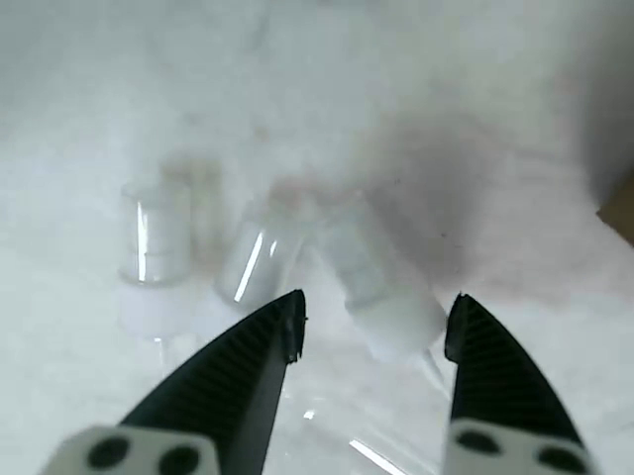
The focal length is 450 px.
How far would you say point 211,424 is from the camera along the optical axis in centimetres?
8.7

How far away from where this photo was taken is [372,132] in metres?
0.150

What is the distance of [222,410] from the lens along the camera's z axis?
91 mm

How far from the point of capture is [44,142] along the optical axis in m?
0.166

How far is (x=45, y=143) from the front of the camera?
0.166m

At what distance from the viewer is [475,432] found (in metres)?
0.078

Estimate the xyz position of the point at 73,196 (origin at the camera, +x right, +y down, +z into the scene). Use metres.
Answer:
(-0.098, -0.016, 0.174)

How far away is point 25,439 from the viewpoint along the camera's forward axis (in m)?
0.240

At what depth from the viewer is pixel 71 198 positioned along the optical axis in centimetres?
17.4

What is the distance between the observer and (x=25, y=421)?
0.233 meters
